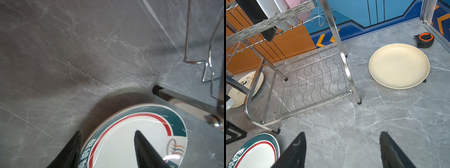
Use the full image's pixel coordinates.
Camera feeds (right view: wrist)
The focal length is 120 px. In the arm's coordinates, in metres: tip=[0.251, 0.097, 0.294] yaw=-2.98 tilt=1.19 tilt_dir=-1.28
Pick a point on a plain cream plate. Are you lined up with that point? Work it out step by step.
Plain cream plate: at (399, 65)
Spot straight below the gripper: (376, 165)
Offset right in the image ≈ 0.135 m
Offset up in the image ≈ 0.278 m
Image right, in the arm's axes = (cos(yaw), sin(yaw)) = (cos(-2.98), sin(-2.98)) = (-0.987, -0.161)
Image up, in the arm's axes = (-sin(yaw), cos(yaw)) = (0.161, -0.987)
Move = offset right * image right + offset up * image up = 0.135 * (-0.987, -0.161) + 0.278 * (0.161, -0.987) = (-0.088, -0.296) m
Goal = tip + move = (0.251, 0.097) + (-0.088, -0.296) = (0.163, -0.199) m
Length of the move = sqrt((-0.088)^2 + (-0.296)^2) = 0.309 m
Lined up (within 0.02 m)? 0.309 >= 0.02, so no
